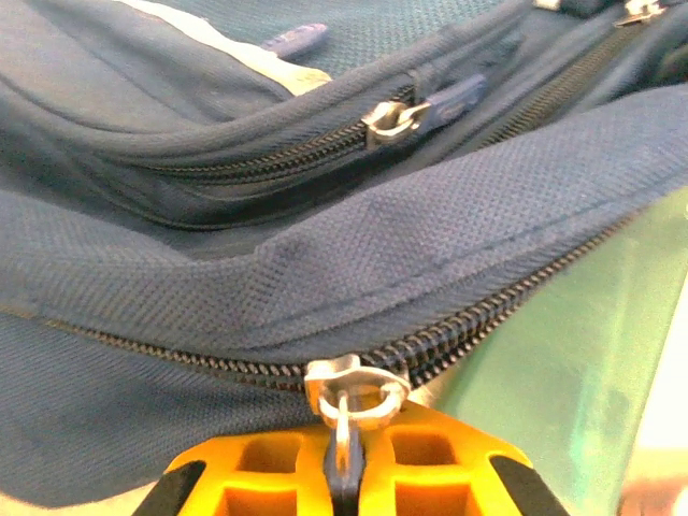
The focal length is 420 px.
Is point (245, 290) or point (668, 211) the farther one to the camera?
point (668, 211)

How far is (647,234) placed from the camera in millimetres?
220

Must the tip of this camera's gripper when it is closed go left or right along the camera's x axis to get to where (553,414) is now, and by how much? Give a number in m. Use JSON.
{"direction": "right", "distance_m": 0.089}

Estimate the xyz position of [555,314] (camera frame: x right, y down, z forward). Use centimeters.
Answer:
(10.0, 2.7, 19.3)

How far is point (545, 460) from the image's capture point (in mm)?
167

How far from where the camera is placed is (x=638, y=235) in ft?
0.718

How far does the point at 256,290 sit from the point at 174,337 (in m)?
0.020

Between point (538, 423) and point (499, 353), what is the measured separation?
0.102 ft

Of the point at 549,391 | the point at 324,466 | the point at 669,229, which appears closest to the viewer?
the point at 324,466

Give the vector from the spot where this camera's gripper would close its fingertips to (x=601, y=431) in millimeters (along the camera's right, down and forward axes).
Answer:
(111, 41, 84)

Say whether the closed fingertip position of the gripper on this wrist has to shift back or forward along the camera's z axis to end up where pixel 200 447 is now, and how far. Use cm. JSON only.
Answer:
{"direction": "back", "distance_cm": 2.6}

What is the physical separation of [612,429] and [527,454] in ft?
0.148

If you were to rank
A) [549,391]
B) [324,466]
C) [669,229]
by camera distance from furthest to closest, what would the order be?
1. [669,229]
2. [549,391]
3. [324,466]

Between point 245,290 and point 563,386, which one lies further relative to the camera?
point 563,386

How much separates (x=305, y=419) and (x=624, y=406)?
17.6 centimetres

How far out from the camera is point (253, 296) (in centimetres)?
7.5

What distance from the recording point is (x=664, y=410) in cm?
19.5

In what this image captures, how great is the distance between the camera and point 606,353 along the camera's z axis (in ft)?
0.624

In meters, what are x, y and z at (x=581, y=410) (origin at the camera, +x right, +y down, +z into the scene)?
(0.104, 0.066, 0.178)

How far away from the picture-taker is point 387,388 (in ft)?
0.245

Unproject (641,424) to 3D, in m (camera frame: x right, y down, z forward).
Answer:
(0.139, 0.078, 0.190)

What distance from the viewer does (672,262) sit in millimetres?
214

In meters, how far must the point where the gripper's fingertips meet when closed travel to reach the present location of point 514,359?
0.116

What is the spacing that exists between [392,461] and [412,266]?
3.1cm

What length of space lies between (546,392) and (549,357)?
1.6 cm

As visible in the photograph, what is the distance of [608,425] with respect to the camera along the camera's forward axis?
0.589 feet

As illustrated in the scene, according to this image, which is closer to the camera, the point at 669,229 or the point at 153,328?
the point at 153,328
